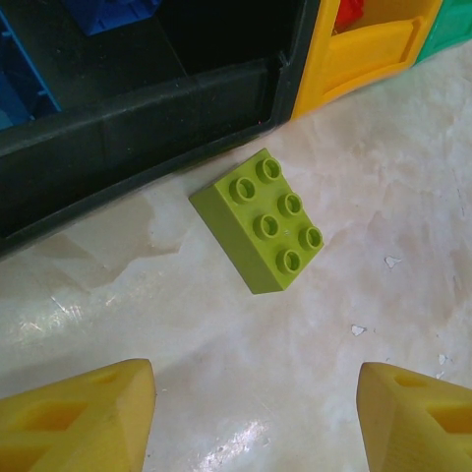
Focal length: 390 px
Relative to where the gripper currently aims, the six-stud lime brick lies 0.002m left and 0.018m up.
For the fingertips to be even with the six-stud lime brick, the arm must advance 0.065m.
